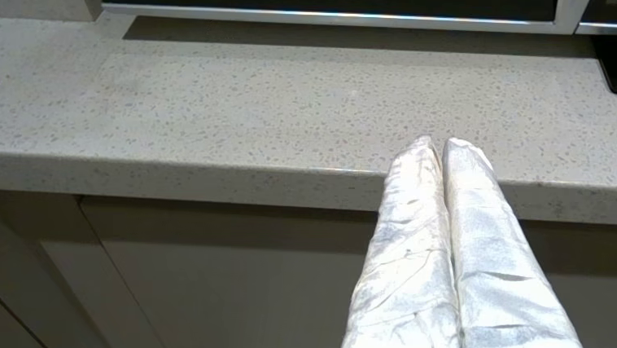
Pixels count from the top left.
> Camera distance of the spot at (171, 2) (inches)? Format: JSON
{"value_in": 16.8}
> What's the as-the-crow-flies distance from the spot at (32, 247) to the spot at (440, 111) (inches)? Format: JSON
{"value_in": 13.0}
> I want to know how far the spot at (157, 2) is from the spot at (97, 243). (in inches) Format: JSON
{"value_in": 7.4}
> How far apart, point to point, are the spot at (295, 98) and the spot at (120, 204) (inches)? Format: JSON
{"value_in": 5.6}
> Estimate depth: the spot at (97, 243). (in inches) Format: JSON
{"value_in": 16.7}
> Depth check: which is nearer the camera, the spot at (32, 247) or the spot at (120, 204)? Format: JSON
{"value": "spot at (120, 204)"}
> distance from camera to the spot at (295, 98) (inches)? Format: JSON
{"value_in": 15.8}
